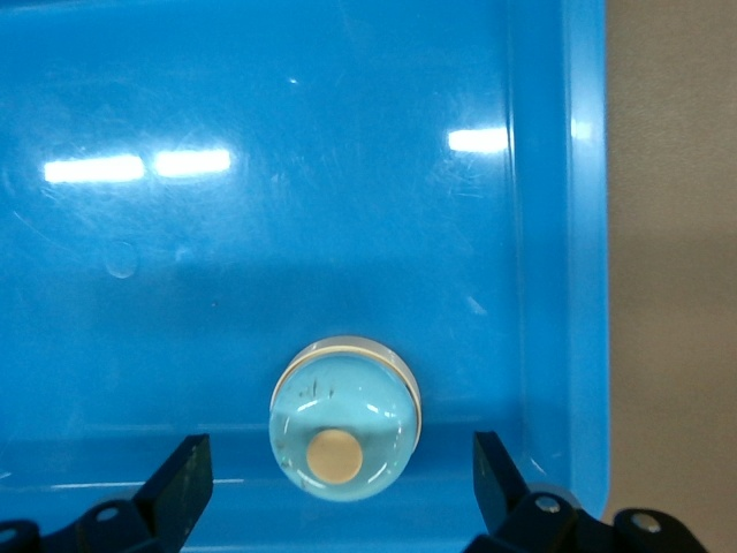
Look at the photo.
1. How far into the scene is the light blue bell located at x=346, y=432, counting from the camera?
It's 15.9cm away.
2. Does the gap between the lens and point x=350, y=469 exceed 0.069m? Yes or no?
Yes.
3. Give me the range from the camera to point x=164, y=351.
Roughly 20.1cm from the viewpoint.
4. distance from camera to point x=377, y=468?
Roughly 16.5cm.
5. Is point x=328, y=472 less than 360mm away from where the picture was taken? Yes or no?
Yes.
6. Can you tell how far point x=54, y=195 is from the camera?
About 19.4cm.
